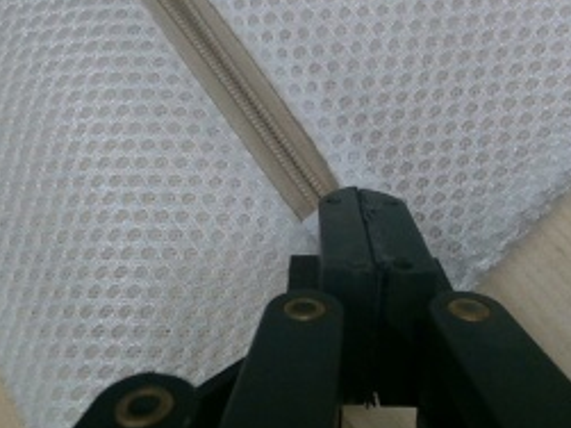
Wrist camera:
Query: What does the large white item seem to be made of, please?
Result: It seems to be made of a mesh fabric with many small holes.
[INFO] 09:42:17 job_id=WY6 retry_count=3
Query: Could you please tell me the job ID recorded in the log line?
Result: The job ID recorded in the log line is WY6.
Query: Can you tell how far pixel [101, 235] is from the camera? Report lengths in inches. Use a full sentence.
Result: The image puts pixel [101, 235] at a depth of 4.7 inches.
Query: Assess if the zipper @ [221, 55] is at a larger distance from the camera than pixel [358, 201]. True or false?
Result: true
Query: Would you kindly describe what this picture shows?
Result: A dark gripper is held with its jaws together at the end of a beige zipper on a white mesh fabric item, which rests on a light surface.
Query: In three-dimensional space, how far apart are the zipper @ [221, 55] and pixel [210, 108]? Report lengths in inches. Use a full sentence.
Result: The straight-line distance between the zipper @ [221, 55] and pixel [210, 108] is 0.5 inches.
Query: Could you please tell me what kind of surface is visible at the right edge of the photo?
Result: It is a light, beige surface that looks like wood.
